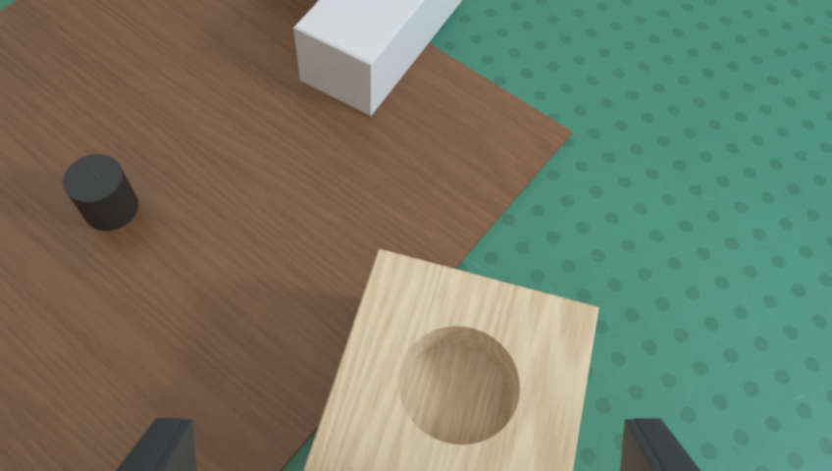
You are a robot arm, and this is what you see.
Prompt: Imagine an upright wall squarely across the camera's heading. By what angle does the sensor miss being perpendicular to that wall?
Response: 29 degrees

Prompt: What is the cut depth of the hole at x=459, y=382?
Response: 0.7 in

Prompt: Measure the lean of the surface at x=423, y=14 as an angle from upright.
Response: 0 degrees

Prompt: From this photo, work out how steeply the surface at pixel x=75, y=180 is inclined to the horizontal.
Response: 0 degrees

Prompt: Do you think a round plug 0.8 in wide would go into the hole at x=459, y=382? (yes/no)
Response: yes

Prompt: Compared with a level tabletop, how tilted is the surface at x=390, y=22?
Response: 0 degrees

